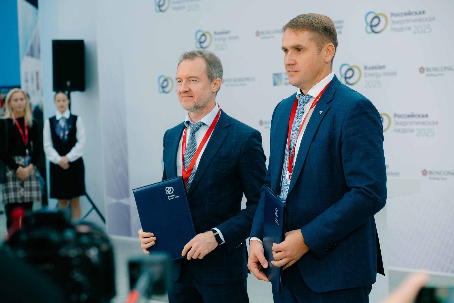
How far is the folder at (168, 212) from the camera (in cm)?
348.2
